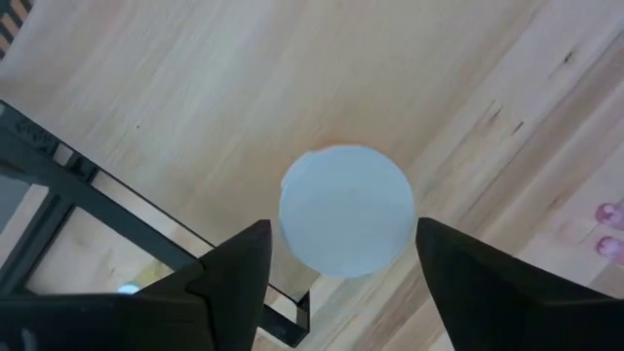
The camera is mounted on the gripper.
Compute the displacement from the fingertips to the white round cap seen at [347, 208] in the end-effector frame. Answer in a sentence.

Your fingertips get to the white round cap seen at [347, 208] if you move the hand 0.0 cm right, 1.1 cm up and 0.3 cm back.

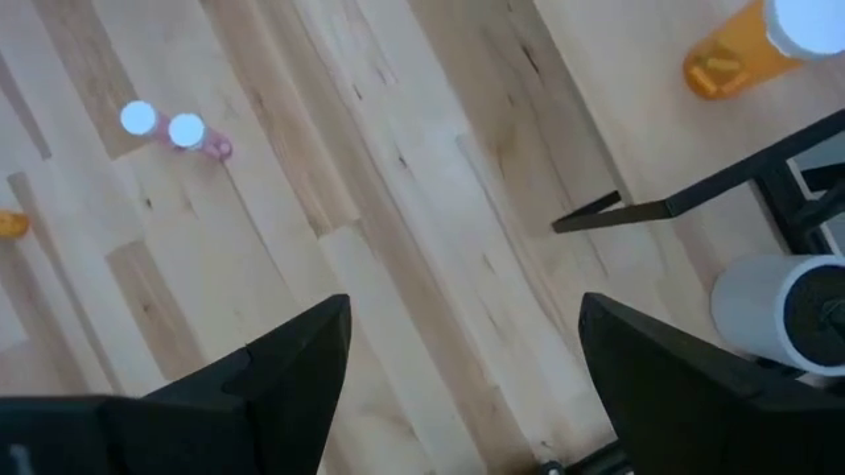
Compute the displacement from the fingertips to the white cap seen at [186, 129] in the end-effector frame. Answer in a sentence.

Your fingertips get to the white cap seen at [186, 129] if you move the hand 19.6 cm left, 1.9 cm up and 24.1 cm forward.

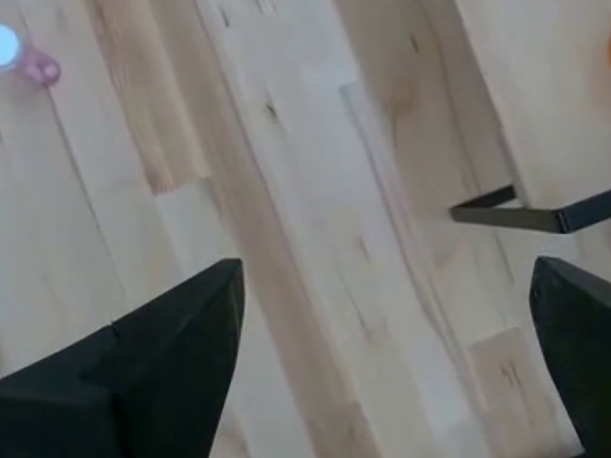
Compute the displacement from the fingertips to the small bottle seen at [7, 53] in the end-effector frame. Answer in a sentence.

Your fingertips get to the small bottle seen at [7, 53] if you move the hand 21.5 cm left, 1.8 cm up and 24.1 cm forward.

